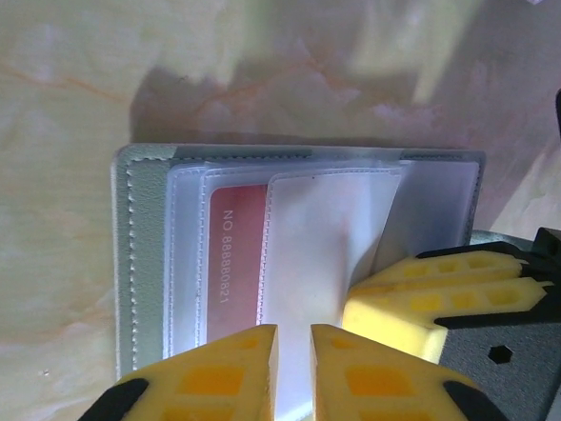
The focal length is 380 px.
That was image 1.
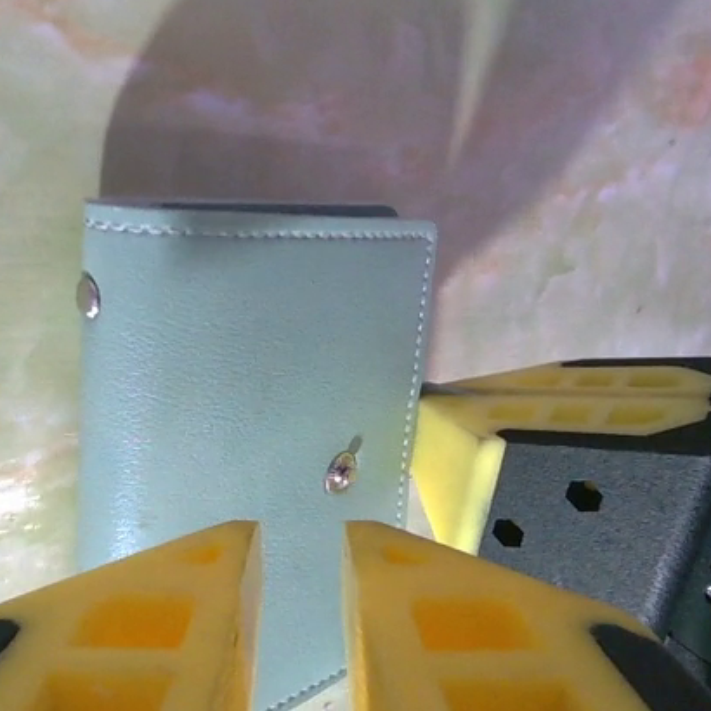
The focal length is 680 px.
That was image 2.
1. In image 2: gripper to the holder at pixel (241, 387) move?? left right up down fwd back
1.1 centimeters to the left, then 0.0 centimeters up, then 2.9 centimeters forward.
